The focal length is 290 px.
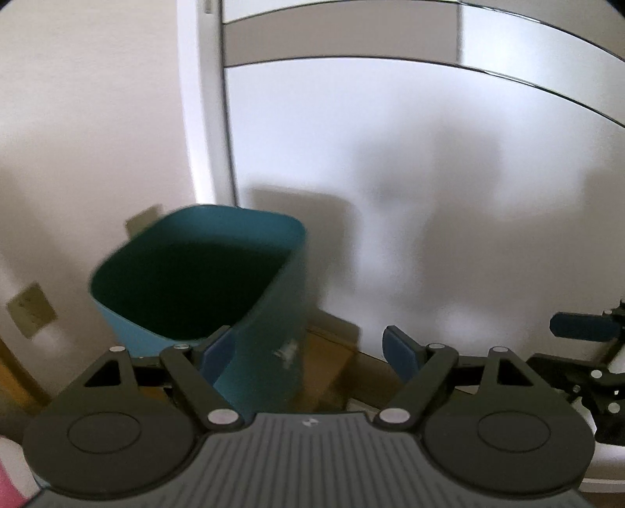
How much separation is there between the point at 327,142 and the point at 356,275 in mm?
261

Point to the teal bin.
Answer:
[196,274]

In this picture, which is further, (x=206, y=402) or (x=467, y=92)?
(x=467, y=92)

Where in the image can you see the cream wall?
(98, 117)

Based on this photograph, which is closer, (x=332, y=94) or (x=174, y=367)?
(x=174, y=367)

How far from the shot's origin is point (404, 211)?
465mm

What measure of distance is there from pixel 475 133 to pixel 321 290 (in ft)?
1.467

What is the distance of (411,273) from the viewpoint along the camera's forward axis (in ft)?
1.675

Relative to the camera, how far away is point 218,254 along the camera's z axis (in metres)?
0.431

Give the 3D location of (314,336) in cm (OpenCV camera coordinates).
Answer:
(-0.9, 15.4, 57.9)

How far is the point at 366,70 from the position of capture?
0.363 metres

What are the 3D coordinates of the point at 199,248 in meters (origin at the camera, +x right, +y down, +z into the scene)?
(-0.185, -0.019, 0.426)

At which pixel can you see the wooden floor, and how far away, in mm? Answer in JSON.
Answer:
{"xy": [332, 367], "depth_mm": 517}

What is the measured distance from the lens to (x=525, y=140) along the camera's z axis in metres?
0.306

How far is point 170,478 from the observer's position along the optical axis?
3.8 cm

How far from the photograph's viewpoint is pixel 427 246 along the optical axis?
0.471 metres

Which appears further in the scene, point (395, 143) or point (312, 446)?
point (395, 143)

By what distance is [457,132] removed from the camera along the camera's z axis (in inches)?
14.11

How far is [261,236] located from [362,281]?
255 mm
